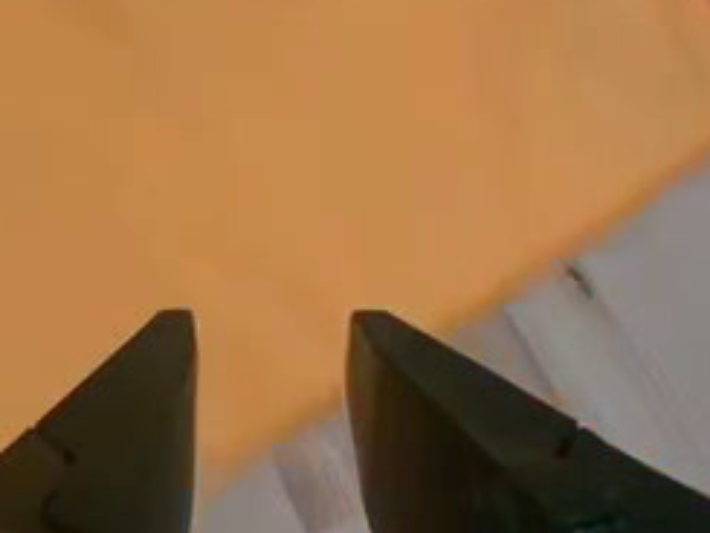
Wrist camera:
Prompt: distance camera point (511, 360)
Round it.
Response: 0.27 m

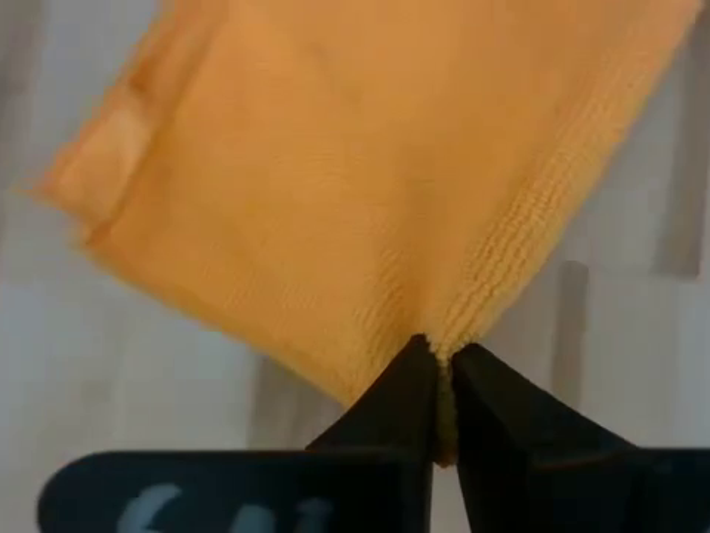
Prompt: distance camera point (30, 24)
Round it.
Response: 0.17 m

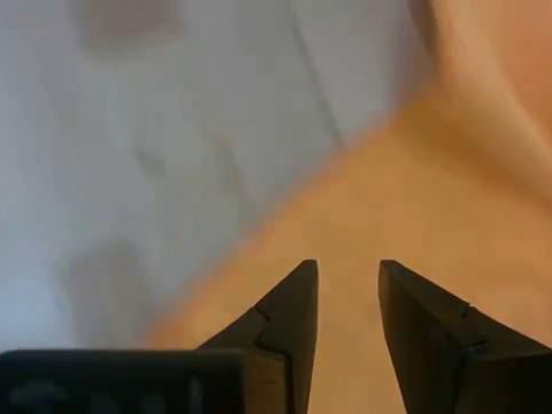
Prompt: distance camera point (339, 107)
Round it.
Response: 0.15 m

